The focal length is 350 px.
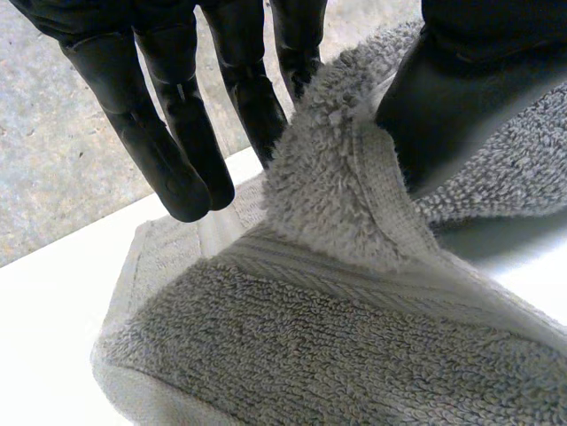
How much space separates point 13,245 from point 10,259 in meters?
0.02

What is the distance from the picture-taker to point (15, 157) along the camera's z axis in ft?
1.58

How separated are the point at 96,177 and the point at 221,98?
24.2 centimetres

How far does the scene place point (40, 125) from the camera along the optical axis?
19.23 inches

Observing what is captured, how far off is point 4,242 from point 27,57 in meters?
0.26

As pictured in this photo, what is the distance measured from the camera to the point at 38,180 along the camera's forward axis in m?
0.50

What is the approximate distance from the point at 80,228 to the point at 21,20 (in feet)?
0.95

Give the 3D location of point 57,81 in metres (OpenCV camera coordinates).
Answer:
(-0.321, -0.191, 0.487)

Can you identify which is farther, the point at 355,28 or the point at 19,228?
the point at 355,28

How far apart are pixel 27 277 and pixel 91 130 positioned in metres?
0.23

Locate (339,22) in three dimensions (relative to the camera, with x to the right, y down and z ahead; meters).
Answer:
(0.108, -0.379, 0.677)

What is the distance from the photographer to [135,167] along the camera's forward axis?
558 millimetres

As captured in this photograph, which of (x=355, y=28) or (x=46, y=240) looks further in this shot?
(x=355, y=28)

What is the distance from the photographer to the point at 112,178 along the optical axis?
21.41 inches

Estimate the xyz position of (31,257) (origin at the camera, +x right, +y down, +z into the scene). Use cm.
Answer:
(-35.5, 5.9, 48.3)

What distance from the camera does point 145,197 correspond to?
56.9 cm

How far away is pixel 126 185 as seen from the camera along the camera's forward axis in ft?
1.82

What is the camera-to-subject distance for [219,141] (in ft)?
2.01

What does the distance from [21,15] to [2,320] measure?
39.0 centimetres

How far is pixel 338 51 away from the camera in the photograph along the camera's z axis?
2.255ft
